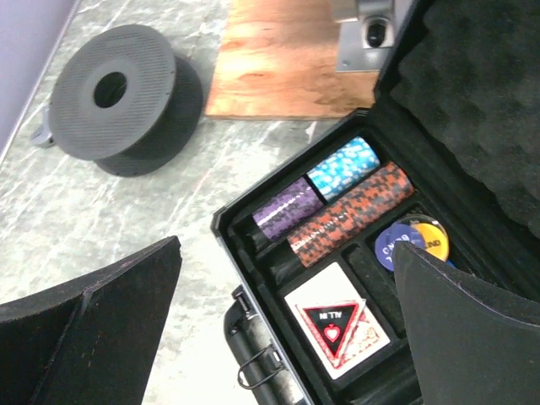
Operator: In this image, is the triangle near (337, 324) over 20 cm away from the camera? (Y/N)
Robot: Y.
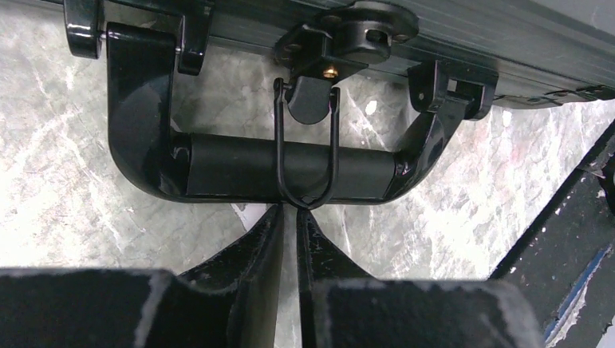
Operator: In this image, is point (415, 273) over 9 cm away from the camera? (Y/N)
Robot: Y.
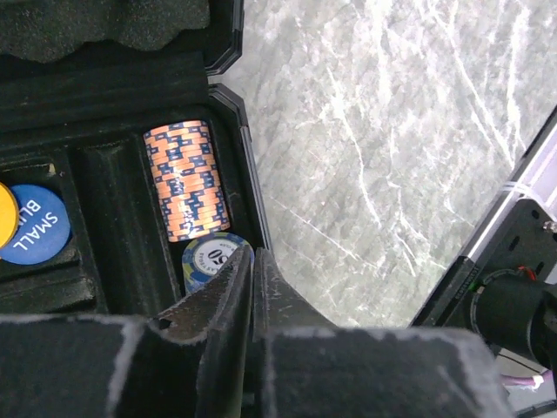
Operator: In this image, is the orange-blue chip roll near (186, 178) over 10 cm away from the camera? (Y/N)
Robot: Y.
